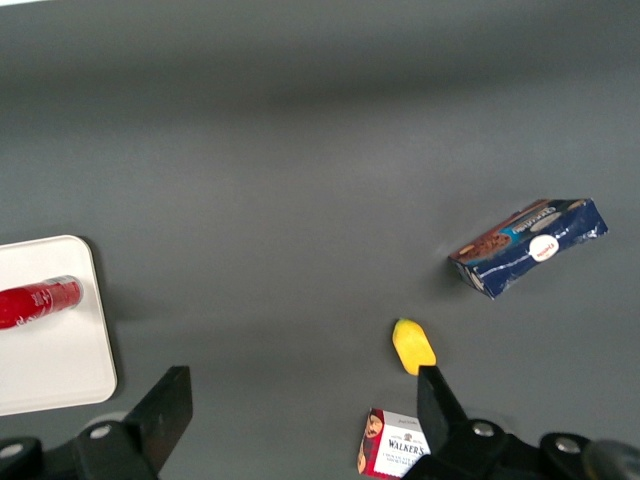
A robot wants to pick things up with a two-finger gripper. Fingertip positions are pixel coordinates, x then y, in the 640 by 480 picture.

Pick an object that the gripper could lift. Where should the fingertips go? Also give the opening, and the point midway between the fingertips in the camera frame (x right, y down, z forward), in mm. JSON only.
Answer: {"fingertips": [[389, 352], [431, 333]], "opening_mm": 64, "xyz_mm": [121, 144, 541]}

